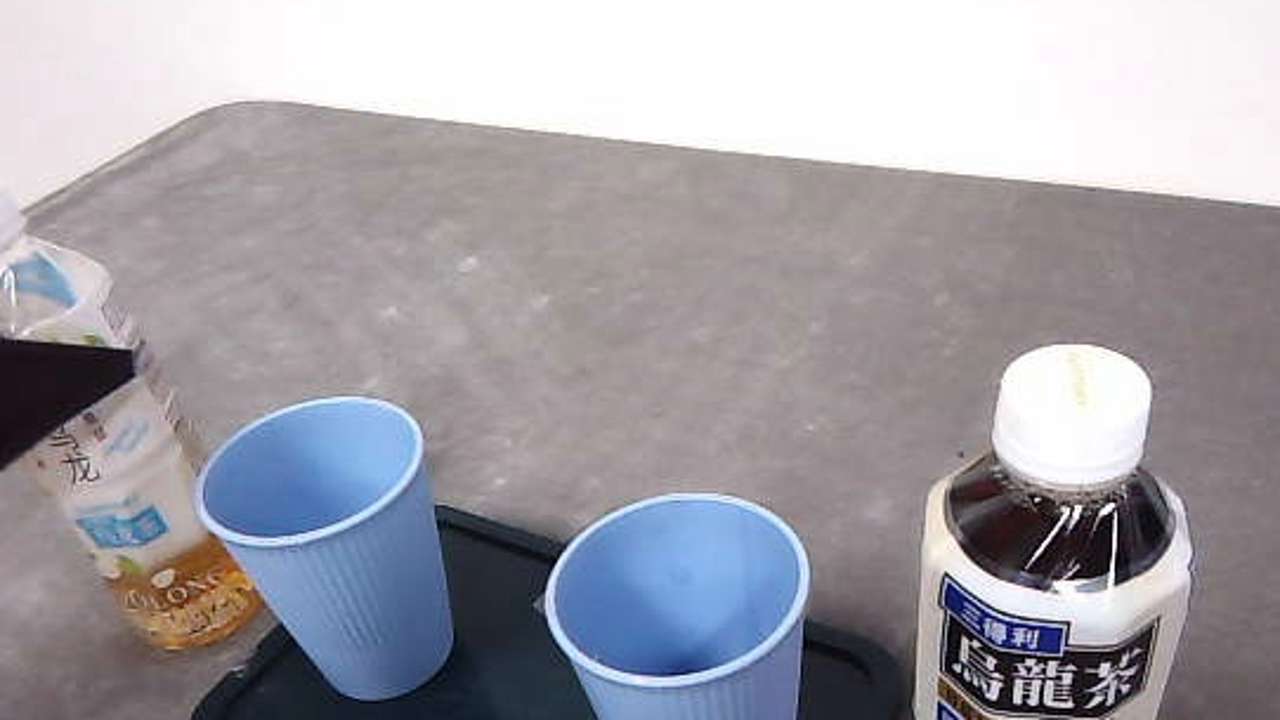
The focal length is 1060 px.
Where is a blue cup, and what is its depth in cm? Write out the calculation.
Position in the image: (317, 501)
Endpoints: (266, 416), (449, 651)
Size in the image = √((449 − 266)² + (651 − 416)²) = 298 px
Real size ≈ 11.9 cm
Distance from the camera = focal length × real size ÷ size in the image = 1060 × 11.9 ÷ 298 = 42.3 cm
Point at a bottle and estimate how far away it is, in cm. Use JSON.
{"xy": [1056, 548], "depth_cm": 23.5}
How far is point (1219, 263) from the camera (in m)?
0.620
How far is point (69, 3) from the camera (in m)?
0.962
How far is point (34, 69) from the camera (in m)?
1.030
